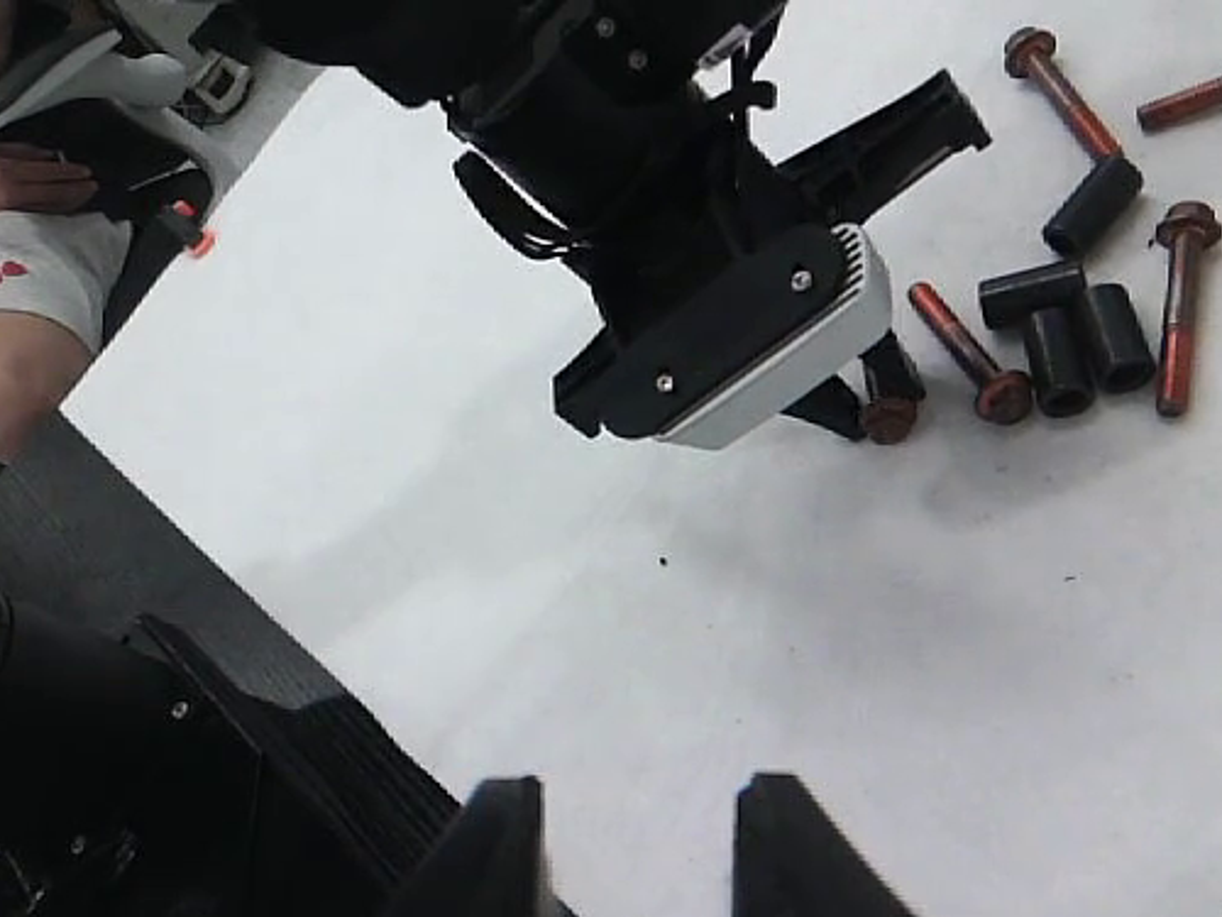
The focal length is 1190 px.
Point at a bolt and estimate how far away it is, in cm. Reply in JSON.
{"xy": [1191, 231], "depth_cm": 39.8}
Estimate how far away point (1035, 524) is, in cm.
39.3
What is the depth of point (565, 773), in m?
0.44
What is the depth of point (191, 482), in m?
0.64
